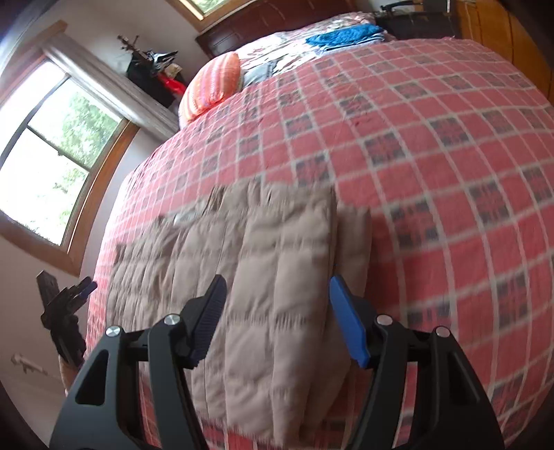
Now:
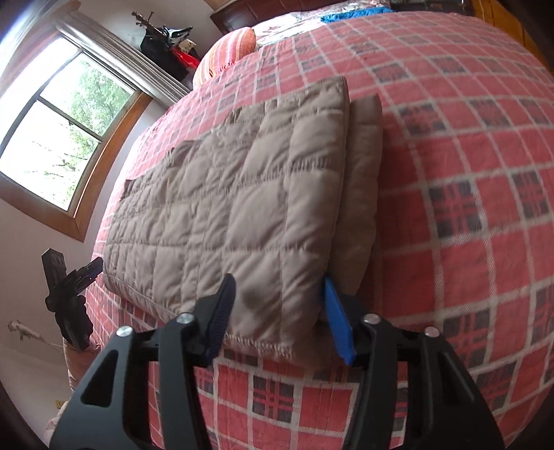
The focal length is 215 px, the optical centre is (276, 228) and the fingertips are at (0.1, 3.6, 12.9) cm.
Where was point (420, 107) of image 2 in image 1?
[415, 206]
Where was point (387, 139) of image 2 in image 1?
[375, 254]
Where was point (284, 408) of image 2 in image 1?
out of view
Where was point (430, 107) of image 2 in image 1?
[425, 206]
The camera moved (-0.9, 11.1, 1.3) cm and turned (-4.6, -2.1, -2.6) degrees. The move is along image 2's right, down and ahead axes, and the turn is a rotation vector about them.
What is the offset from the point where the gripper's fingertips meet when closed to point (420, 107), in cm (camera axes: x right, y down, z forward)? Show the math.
In image 1: (415, 206)
Lens distortion: too large to triangulate
Depth by eye ~ 18.1 cm
Right of the camera ~ 17.3 cm
Down from the camera ~ -14.6 cm
Offset = (right, down, depth) - fingertips = (17.3, -14.6, 18.1) - (0.1, 3.6, 12.9) = (17.2, -18.2, 5.2) cm
Would the fingertips close on that exact spot? no
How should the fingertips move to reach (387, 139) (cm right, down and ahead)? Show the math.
In image 1: (375, 254)
Lens distortion: too large to triangulate
Depth by eye ~ 19.3 cm
Right of the camera ~ 11.9 cm
Down from the camera ~ -9.6 cm
Offset = (right, down, depth) - fingertips = (11.9, -9.6, 19.3) - (0.1, 3.6, 12.9) = (11.8, -13.2, 6.4) cm
Would the fingertips close on that exact spot? no
